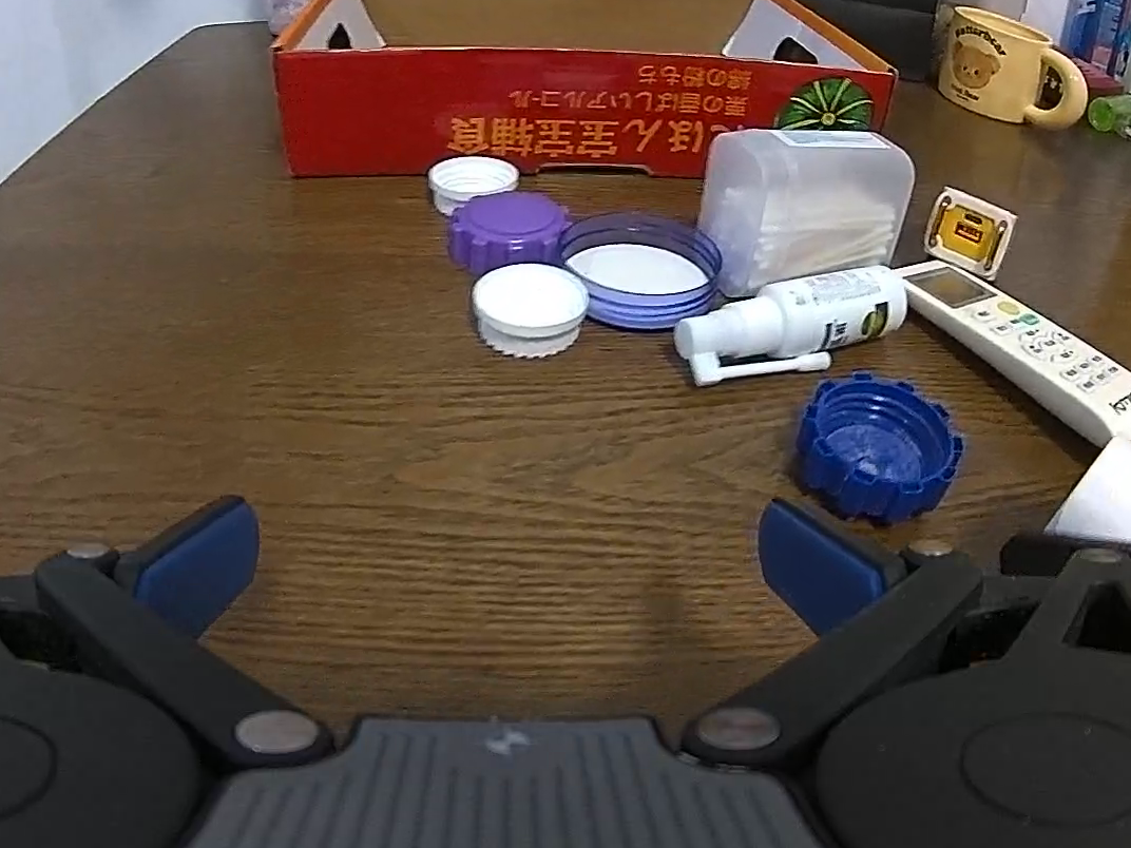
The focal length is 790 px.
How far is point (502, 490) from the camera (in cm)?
23.2
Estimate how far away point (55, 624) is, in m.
0.078
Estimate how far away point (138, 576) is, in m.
0.096
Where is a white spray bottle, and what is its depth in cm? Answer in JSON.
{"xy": [801, 318], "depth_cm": 27.0}
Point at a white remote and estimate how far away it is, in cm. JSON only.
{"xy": [1033, 349], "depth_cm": 25.9}
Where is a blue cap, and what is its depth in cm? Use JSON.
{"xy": [880, 444], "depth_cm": 23.7}
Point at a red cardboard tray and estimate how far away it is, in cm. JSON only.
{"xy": [579, 112], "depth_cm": 39.0}
